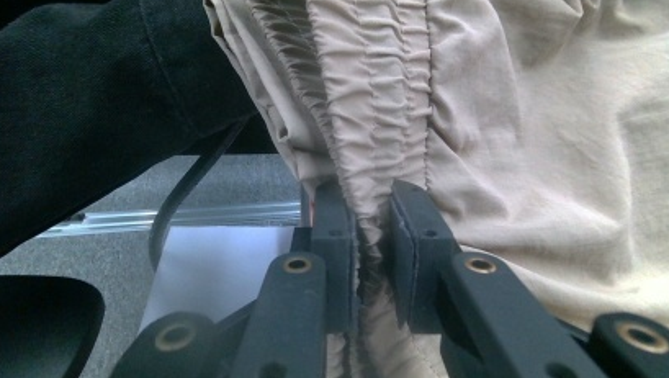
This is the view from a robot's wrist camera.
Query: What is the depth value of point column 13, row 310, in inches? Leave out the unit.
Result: 9.6
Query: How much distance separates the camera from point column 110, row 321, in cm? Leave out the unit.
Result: 94.9
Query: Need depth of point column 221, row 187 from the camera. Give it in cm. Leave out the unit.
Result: 136.8
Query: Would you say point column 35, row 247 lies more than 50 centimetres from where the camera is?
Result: yes
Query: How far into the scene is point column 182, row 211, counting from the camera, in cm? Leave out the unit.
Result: 126.0
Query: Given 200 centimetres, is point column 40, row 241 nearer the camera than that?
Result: yes
